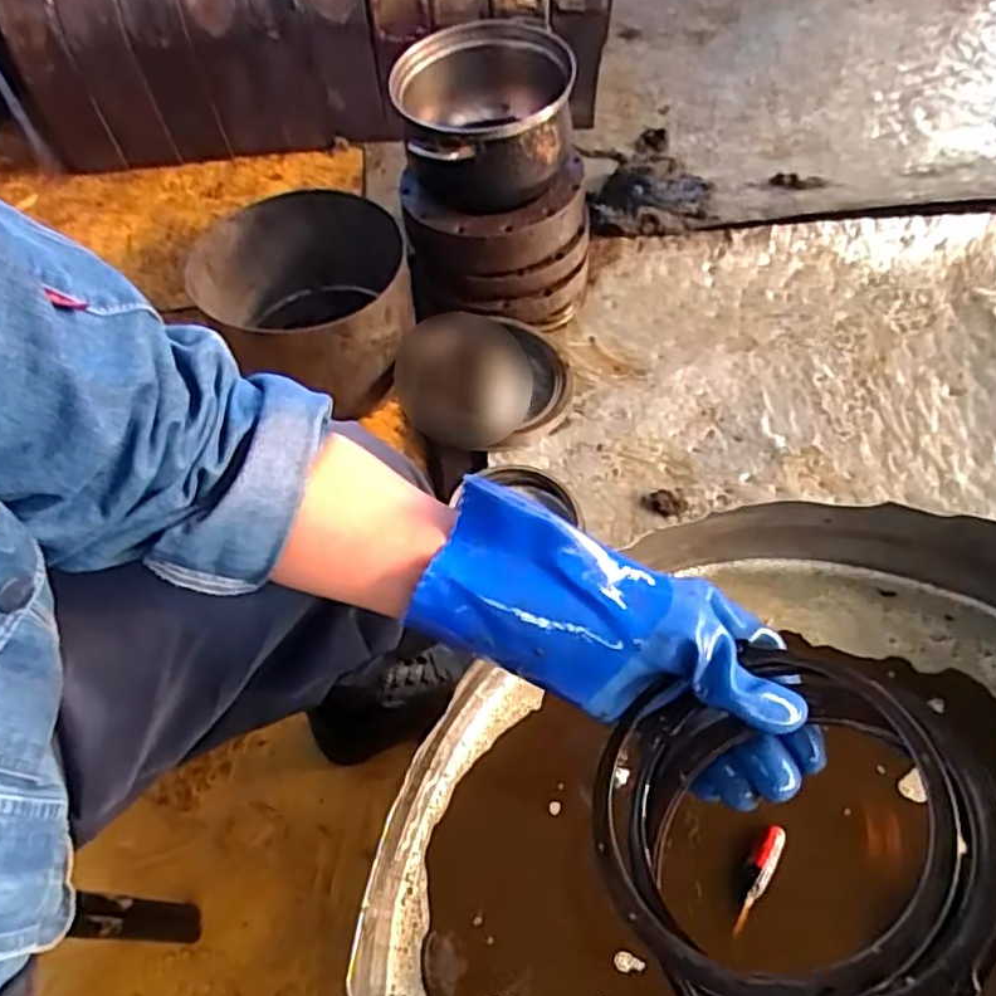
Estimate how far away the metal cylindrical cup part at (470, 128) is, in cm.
93.2
